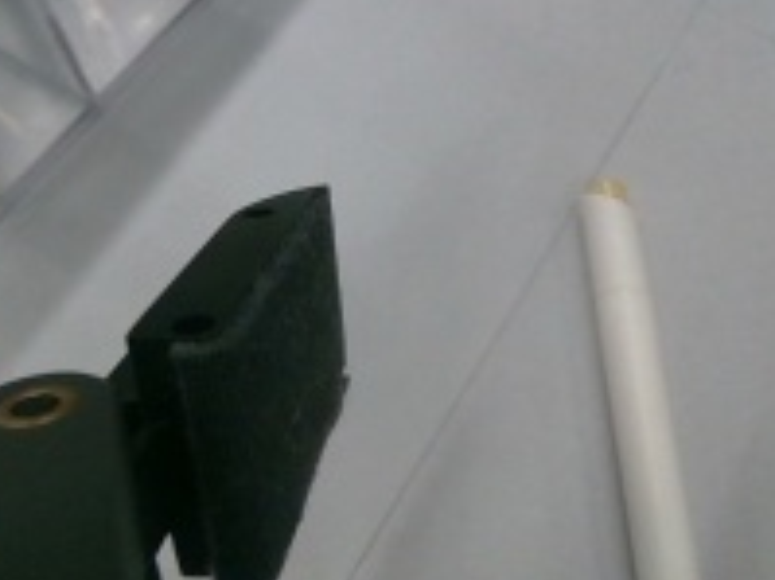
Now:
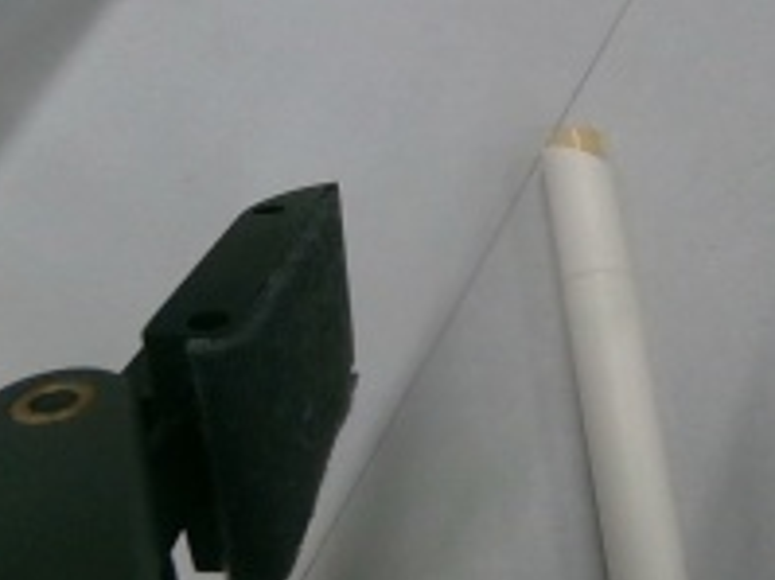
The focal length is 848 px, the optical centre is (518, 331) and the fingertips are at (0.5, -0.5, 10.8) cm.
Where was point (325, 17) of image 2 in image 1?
[408, 91]
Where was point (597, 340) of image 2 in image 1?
[623, 346]
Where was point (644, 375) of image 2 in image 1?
[662, 381]
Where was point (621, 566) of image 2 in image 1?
[643, 565]
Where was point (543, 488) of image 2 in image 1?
[574, 493]
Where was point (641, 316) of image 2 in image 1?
[658, 331]
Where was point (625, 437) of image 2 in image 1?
[646, 435]
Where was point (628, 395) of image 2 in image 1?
[649, 397]
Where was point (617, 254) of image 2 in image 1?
[639, 277]
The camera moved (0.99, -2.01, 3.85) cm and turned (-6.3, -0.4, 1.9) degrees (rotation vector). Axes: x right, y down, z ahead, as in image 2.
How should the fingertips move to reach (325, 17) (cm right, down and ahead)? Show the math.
Match in image 1: (408, 91)
Lens distortion: small
Corrected for the turn = (408, 91) rotated by (6.3, 0.4, -1.9) degrees = (400, -9)
Disparity in x = 400 - 325 = 75 px
Pixels from centre = 400 - 518 = -118 px
Depth = (focal length · move right - pixels from centre · move ahead) / disparity = (848 · 0.99 - (-118) · 3.85) / 75 = (839.52 - (-454.3)) / 75 = 1293.82 / 75 = 17.3 cm
Right of the camera = (x - centre x) · depth / focal length = (325 - 518) · 17.3 / 848 = -3.9 cm
Down from the camera = (y - centre y) · depth / focal length = (17 - 331) · 17.3 / 848 = -6.4 cm
Offset = (right, down, depth) - fingertips = (-3.9, -6.4, 17.3) - (0.5, -0.5, 10.8) = (-4.4, -5.9, 6.5) cm
Would the fingertips close on that exact spot? no
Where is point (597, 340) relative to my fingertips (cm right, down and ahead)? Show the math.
Match in image 1: (623, 346)
Lens distortion: small
Corrected for the turn = (623, 346) rotated by (6.3, 0.4, -1.9) degrees = (628, 249)
Disparity in y = 249 - 340 = -91 px
Pixels from centre = 249 - 331 = -82 px
Depth = (focal length · move down - pixels from centre · move ahead) / disparity = (848 · (-2.01) - (-82) · 3.85) / (-91) = (-1704.48 - (-315.7)) / (-91) = -1388.78 / (-91) = 15.3 cm
Right of the camera = (x - centre x) · depth / focal length = (597 - 518) · 15.3 / 848 = 1.4 cm
Down from the camera = (y - centre y) · depth / focal length = (340 - 331) · 15.3 / 848 = 0.2 cm
Offset = (right, down, depth) - fingertips = (1.4, 0.2, 15.3) - (0.5, -0.5, 10.8) = (0.9, 0.7, 4.5) cm
Would the fingertips close on that exact spot? no
